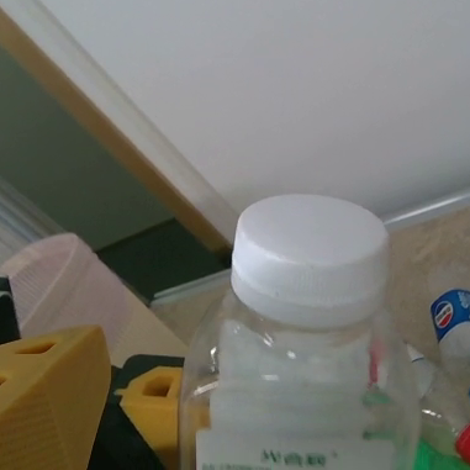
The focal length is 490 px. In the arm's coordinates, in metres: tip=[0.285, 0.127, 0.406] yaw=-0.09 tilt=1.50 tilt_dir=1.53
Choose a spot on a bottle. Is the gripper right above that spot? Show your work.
Bottle: pixel (300, 374)
Spot straight below the gripper: (380, 430)
Error right in the image ≈ -0.011 m
Error up in the image ≈ 0.010 m
Image right, in the arm's axes = (cos(yaw), sin(yaw)) = (cos(-0.09), sin(-0.09)) = (0.996, -0.090)
Image up, in the arm's axes = (-sin(yaw), cos(yaw)) = (0.090, 0.996)
Move = error right × image right + error up × image up = -0.011 × (0.996, -0.090) + 0.010 × (0.090, 0.996) = (-0.010, 0.011) m
Goal = tip + move = (0.285, 0.127) + (-0.010, 0.011) = (0.275, 0.138) m
Length of the move = √((-0.010)² + 0.011²) = 0.015 m
Lined up (within 0.02 m)? 0.015 < 0.02, so yes
